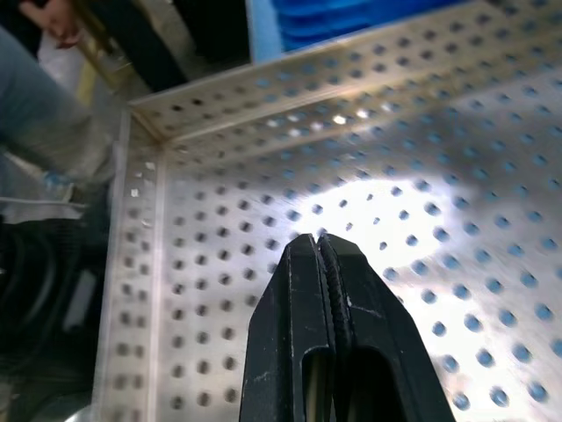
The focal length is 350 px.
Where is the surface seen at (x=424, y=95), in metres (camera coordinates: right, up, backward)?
(0.091, 0.072, -0.211)

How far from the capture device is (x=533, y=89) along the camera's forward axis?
19.6 centimetres

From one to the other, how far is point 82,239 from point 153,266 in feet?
0.520

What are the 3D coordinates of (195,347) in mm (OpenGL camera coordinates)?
(-43, -71, -182)

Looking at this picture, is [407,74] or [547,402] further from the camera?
[407,74]

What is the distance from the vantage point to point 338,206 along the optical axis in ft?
0.641

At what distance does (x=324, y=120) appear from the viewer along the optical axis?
0.224 meters

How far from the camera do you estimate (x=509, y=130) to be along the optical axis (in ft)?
0.614

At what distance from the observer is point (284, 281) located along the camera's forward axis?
72 mm

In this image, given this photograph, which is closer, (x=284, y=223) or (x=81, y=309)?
(x=284, y=223)

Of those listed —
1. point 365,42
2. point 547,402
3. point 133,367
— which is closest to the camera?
point 547,402

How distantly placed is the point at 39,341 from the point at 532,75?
391 millimetres

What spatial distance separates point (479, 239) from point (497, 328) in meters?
0.041

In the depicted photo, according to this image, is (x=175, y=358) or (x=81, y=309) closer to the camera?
(x=175, y=358)

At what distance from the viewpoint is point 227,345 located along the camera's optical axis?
17.9 centimetres

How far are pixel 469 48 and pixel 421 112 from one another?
0.168ft

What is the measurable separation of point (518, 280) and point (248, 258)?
0.134 m

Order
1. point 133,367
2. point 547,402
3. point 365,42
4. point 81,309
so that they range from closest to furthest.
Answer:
1. point 547,402
2. point 133,367
3. point 365,42
4. point 81,309

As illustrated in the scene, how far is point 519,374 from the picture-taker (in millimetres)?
147

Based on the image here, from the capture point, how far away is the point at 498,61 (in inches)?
8.17

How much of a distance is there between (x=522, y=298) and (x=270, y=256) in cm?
12.3

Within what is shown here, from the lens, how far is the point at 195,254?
7.90 inches

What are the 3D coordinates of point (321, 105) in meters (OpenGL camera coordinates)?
(0.030, 0.071, -0.228)
